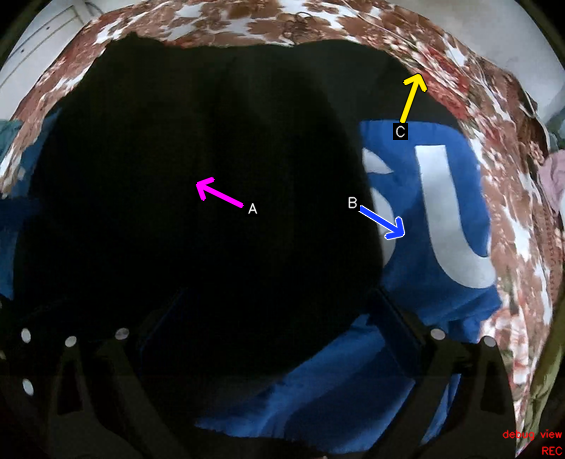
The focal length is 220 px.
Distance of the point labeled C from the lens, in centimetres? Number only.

29.1

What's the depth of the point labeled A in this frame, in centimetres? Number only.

10.6

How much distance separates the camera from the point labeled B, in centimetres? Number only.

12.5

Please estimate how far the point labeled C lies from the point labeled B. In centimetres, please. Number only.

40.4

